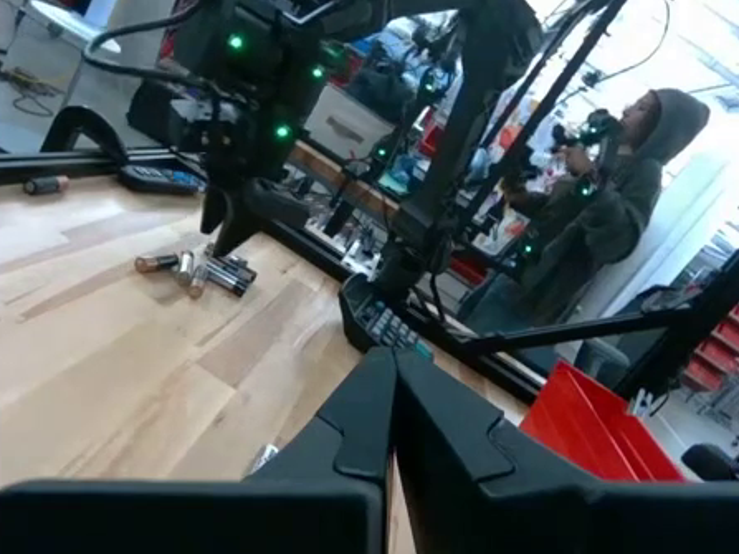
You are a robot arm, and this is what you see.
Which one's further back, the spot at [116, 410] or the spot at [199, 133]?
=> The spot at [199, 133]
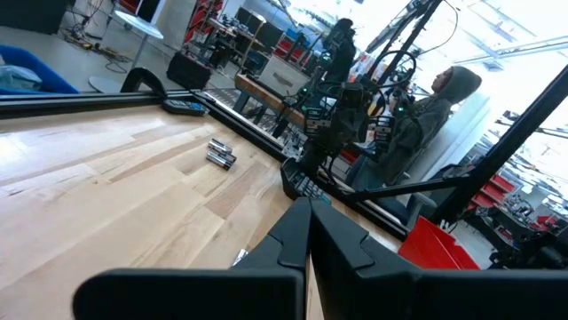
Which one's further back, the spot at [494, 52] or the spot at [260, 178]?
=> The spot at [494, 52]
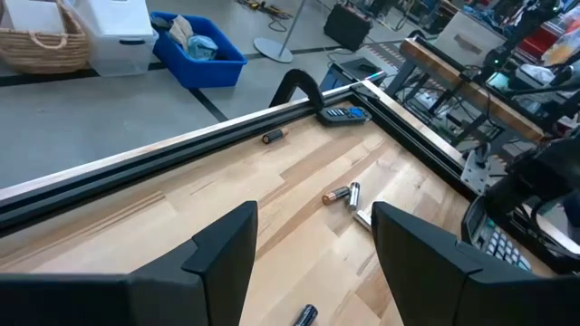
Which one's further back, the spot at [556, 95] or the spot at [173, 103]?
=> The spot at [173, 103]
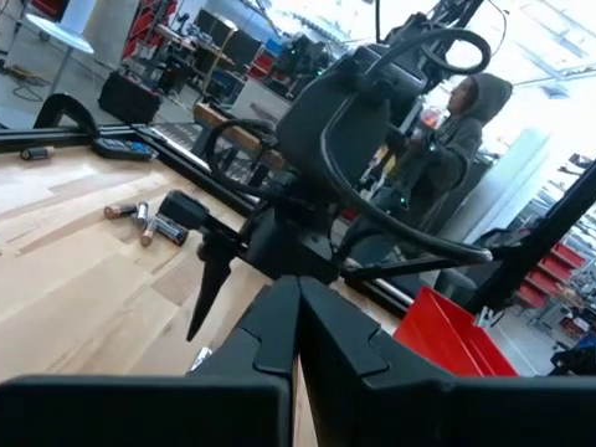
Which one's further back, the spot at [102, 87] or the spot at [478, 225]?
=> The spot at [478, 225]
